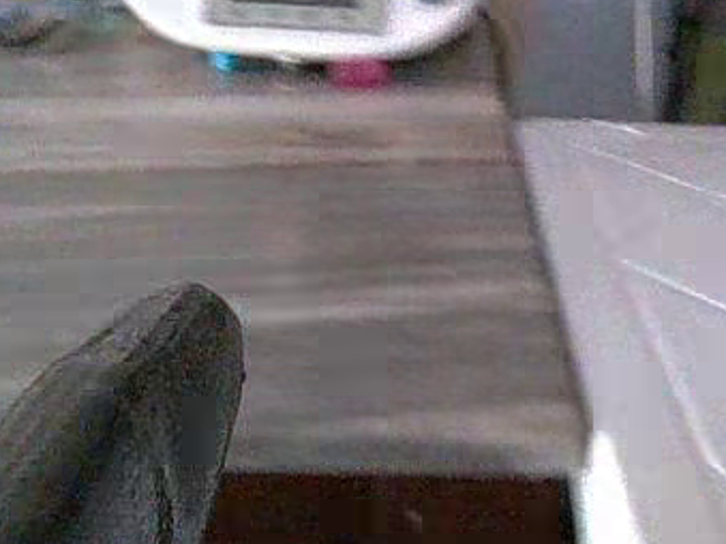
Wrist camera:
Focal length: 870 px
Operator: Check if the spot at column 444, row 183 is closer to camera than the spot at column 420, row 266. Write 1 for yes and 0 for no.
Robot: 0
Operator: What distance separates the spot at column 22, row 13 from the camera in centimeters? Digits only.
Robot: 70.5
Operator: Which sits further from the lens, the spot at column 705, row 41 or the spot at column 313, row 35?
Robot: spot at column 705, row 41
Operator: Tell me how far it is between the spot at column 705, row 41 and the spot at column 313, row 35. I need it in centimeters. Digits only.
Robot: 38.3
